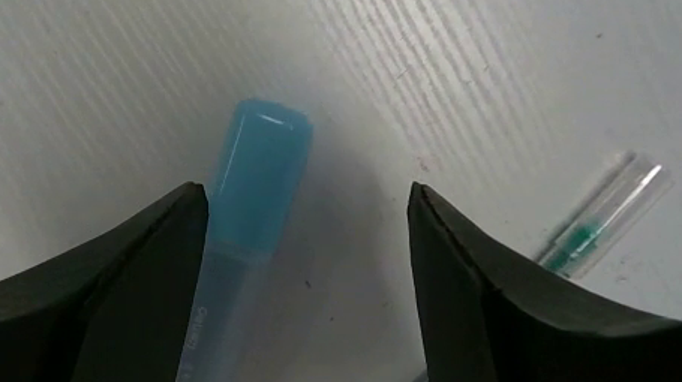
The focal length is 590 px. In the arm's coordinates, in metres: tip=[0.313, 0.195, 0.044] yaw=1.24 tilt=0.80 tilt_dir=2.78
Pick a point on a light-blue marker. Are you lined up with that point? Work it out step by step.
Light-blue marker: at (243, 216)
Spot straight below the gripper: (308, 177)
Gap right in the picture ≈ -0.018 m
Gap up in the picture ≈ -0.008 m
Picture right, in the arm's axes = (cos(yaw), sin(yaw)) = (cos(1.24), sin(1.24)) = (0.325, 0.946)
Picture up, in the arm's axes = (-sin(yaw), cos(yaw)) = (-0.946, 0.325)
Move = gap right × picture right + gap up × picture up = -0.018 × (0.325, 0.946) + (-0.008) × (-0.946, 0.325) = (0.002, -0.020) m
Goal = tip + move = (0.313, 0.195) + (0.002, -0.020) = (0.315, 0.175) m
Distance to move = √(0.002² + (-0.020)²) = 0.02010 m
Lined up (within 0.02 m)? 0.02010 ≥ 0.02, so no
